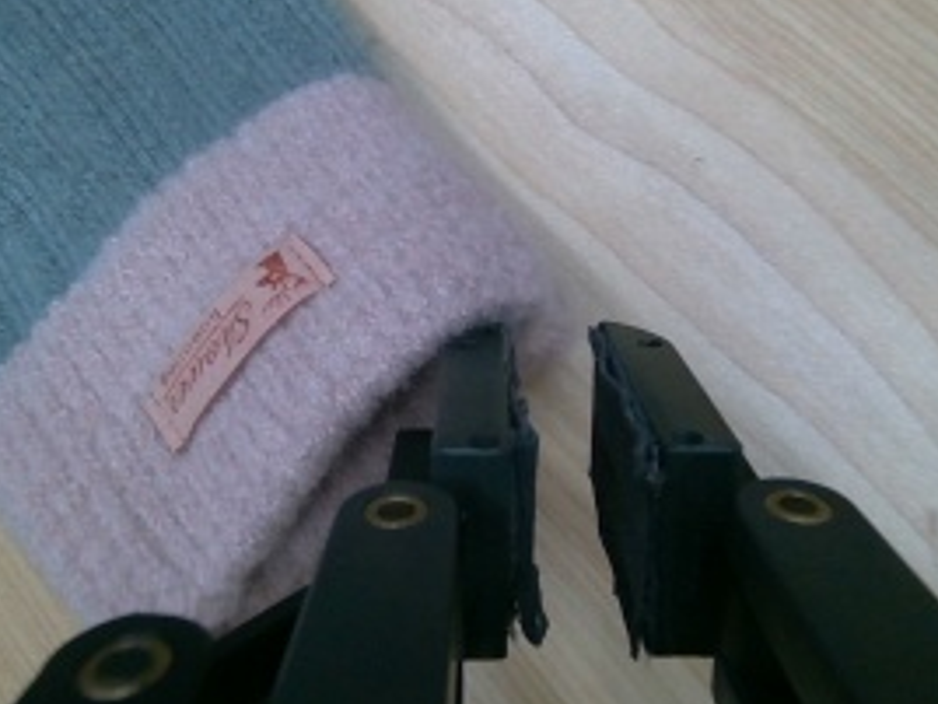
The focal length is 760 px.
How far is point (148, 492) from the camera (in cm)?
9.9
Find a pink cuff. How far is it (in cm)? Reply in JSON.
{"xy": [274, 439], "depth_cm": 9.7}
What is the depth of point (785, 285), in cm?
13.9
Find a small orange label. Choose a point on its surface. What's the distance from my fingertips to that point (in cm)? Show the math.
Where the fingertips would meet: at (548, 391), depth ~ 11.2 cm
Small orange label: at (236, 337), depth ~ 10.0 cm
Ahead = object depth - fingertip depth = 10.0 - 11.2 = -1.2 cm
Right of the fingertips ~ -4.2 cm
Down from the fingertips ~ -0.8 cm
Total distance = sqrt(ahead**2 + right**2 + down**2) = sqrt((-1.2)**2 + (-4.2)**2 + (-0.8)**2) = 4.4 cm
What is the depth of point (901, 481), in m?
0.131
